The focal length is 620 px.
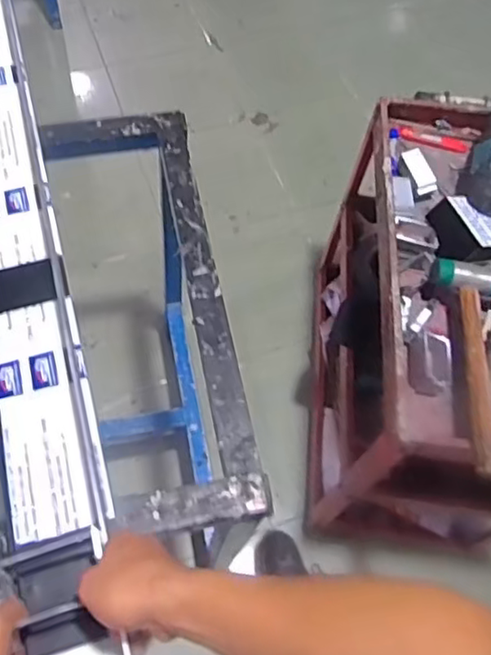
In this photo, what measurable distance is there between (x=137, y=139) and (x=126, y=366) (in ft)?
2.67

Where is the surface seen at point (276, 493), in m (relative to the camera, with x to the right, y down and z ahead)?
(0.070, 0.398, 1.622)

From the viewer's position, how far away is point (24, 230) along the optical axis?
30.89 inches

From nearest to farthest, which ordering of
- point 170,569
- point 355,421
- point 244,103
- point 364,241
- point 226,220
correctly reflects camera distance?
point 170,569 < point 355,421 < point 364,241 < point 226,220 < point 244,103

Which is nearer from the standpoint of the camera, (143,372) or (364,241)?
(364,241)

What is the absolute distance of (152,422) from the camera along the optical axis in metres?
1.36

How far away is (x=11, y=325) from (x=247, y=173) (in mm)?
1290

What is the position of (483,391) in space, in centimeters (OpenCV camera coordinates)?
(32.7, 8.1, 90.7)

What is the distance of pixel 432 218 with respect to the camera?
1.05m

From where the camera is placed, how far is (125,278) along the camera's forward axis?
1.69 m

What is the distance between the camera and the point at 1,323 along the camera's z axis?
28.60 inches

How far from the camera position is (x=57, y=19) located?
2.16 meters

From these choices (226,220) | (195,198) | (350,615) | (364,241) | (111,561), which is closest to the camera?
(350,615)

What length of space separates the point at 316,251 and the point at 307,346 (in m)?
0.29

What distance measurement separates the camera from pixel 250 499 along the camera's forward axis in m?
0.73

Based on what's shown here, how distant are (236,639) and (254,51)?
2275 mm

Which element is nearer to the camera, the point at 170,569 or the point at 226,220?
the point at 170,569

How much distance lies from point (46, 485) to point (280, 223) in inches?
51.54

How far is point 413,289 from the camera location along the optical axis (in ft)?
3.45

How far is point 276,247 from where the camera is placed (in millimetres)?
1817

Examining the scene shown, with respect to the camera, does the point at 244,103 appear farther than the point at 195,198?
Yes

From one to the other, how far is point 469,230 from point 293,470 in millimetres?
825

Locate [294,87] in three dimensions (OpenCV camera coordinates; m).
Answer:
(0.184, -0.917, 2.260)
